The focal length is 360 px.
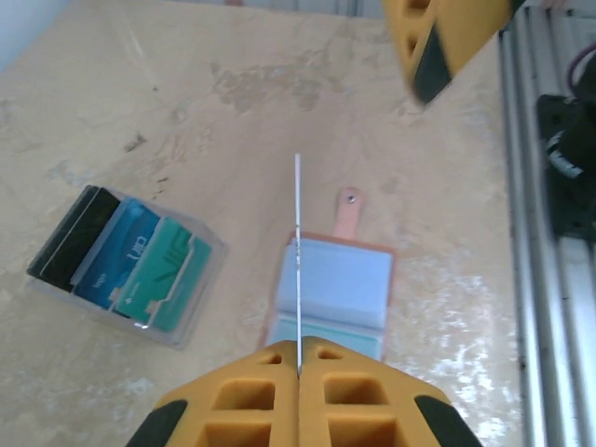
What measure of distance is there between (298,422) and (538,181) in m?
0.429

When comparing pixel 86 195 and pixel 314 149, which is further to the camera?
pixel 314 149

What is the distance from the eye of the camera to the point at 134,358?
31.3 centimetres

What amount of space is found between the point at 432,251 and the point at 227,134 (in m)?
0.273

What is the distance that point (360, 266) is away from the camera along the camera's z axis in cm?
33.4

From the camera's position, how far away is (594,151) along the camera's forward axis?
350 mm

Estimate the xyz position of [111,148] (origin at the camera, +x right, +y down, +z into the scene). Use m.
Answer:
(-0.225, -0.089, 0.444)

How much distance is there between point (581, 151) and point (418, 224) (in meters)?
0.178

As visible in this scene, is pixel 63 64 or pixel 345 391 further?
pixel 63 64

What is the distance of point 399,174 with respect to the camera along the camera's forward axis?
1.321 ft

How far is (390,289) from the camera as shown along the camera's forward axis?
0.335m

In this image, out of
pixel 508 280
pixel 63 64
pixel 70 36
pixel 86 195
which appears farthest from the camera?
pixel 70 36

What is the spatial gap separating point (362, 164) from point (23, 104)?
1.537ft

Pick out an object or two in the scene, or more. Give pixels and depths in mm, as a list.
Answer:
- aluminium rail (535, 242): 354 mm

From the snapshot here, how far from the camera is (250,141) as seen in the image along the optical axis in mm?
439

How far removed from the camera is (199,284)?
13.30 inches

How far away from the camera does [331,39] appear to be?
0.538 m

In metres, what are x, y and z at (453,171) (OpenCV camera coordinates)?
(0.178, -0.055, 0.402)
